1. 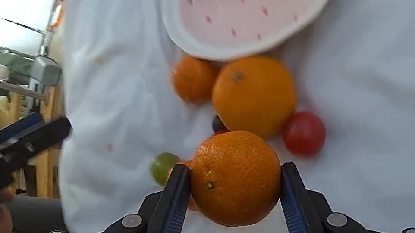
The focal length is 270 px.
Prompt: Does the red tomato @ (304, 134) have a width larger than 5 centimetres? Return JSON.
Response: {"answer": false}

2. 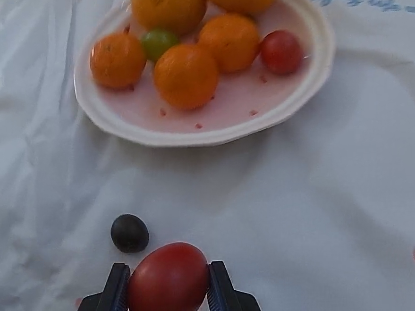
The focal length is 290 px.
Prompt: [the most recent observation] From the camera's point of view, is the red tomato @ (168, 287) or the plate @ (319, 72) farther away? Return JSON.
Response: {"answer": "plate"}

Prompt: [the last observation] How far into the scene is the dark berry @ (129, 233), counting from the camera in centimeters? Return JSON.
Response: {"answer_cm": 16.8}

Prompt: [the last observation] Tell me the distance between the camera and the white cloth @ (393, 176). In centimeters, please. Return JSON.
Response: {"answer_cm": 13.0}

